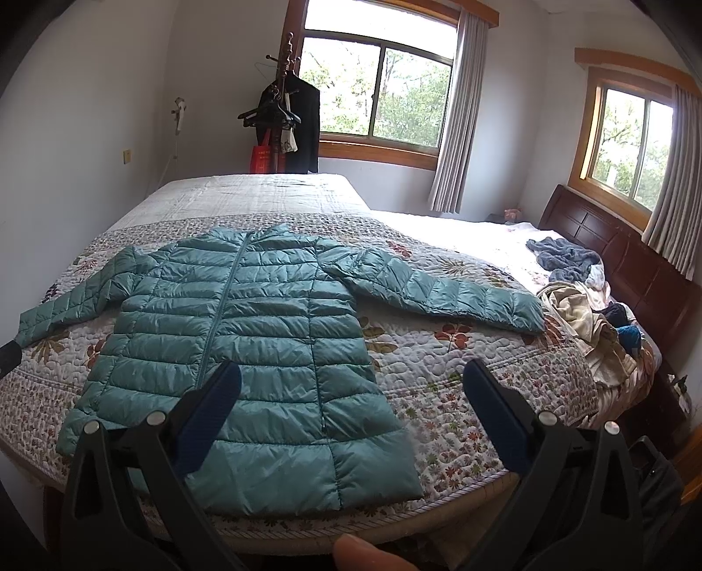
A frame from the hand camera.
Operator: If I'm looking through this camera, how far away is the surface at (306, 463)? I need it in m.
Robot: ~0.22 metres
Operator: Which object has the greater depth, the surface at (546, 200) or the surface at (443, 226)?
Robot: the surface at (546, 200)
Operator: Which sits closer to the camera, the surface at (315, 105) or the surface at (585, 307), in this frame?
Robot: the surface at (585, 307)
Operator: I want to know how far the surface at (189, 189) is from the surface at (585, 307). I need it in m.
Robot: ~1.82 metres
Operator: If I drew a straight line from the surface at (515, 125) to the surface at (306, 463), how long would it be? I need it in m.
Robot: ~3.07 metres
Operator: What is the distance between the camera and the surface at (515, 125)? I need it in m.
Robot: ~2.01 metres
